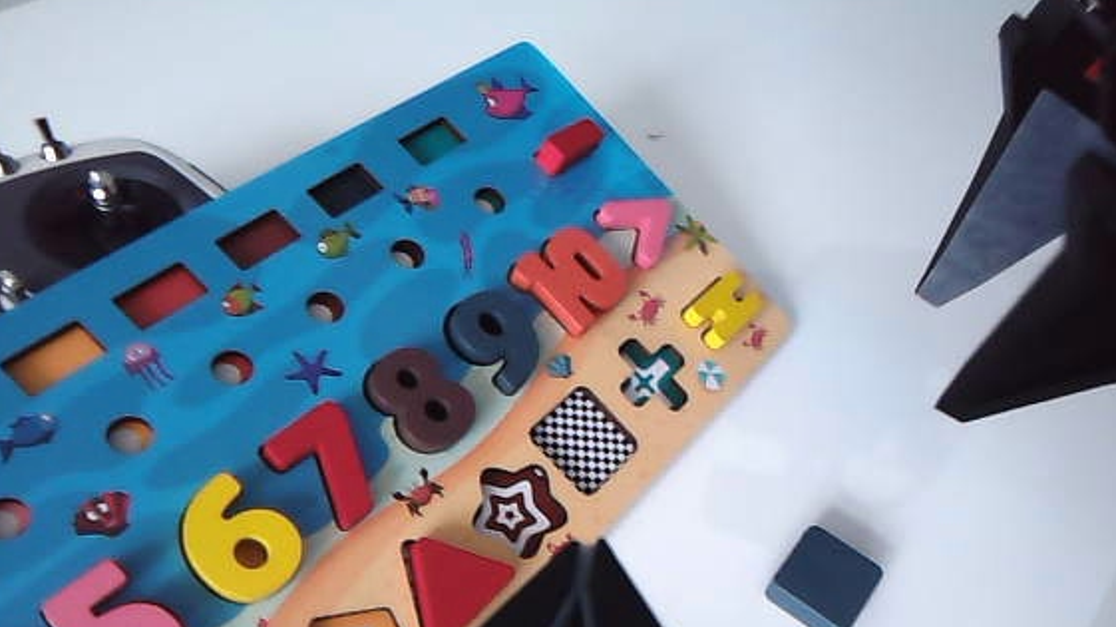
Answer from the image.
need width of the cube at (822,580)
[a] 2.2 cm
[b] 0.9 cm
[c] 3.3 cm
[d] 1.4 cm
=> [c]
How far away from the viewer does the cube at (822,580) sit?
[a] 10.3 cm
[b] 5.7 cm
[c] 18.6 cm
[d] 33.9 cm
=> [d]
